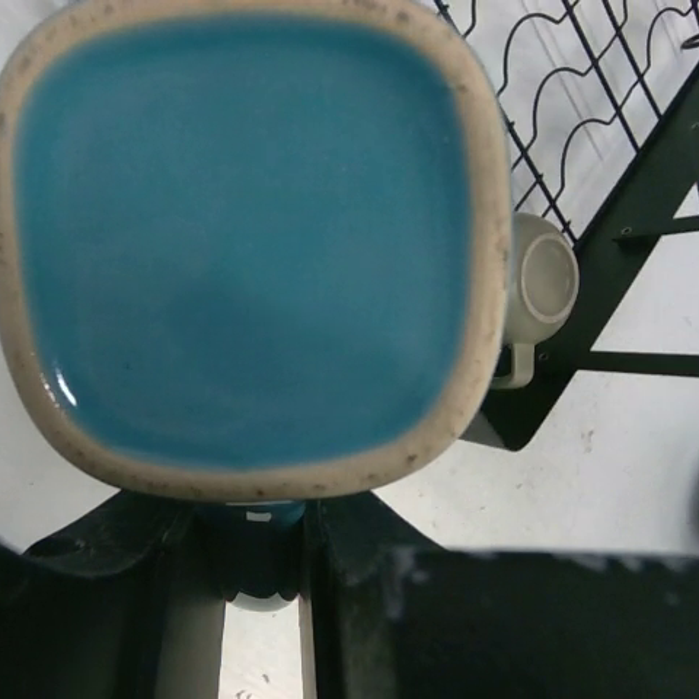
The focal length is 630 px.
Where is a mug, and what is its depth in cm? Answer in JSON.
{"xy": [545, 275], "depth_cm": 27.8}
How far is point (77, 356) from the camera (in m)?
0.08
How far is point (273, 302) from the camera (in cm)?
8.2
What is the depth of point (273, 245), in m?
0.08
